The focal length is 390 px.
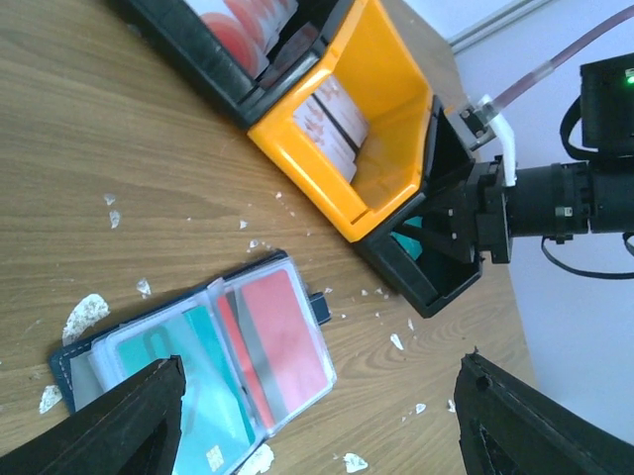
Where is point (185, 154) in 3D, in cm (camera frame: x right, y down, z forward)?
(-8.2, -5.5, 24.4)

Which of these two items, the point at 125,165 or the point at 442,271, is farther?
the point at 442,271

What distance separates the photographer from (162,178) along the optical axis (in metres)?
0.229

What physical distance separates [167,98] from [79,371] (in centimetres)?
16.7

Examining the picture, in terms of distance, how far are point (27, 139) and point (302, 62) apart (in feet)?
0.503

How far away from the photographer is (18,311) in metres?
0.164

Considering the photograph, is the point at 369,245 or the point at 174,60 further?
the point at 369,245

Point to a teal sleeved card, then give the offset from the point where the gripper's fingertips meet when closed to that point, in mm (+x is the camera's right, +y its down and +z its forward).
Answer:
[169, 346], offset (-74, 19, 101)

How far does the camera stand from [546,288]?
692 millimetres

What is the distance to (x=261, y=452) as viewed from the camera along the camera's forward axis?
0.235 metres

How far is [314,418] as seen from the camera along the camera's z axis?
10.76 inches

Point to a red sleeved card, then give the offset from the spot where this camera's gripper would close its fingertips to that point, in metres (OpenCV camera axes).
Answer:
(282,332), offset (-0.022, 0.024, 0.154)

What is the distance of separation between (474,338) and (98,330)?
457mm

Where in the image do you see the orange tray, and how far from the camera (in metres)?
(386, 119), 0.387 metres

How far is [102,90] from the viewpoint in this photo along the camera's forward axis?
21.4 cm

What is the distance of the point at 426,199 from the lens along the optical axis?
1.060 feet

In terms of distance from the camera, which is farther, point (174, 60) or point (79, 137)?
point (174, 60)

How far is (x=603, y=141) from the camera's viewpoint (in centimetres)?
26.2

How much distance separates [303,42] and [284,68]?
32 mm

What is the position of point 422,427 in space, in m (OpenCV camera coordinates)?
(0.103, 0.178, 0.371)
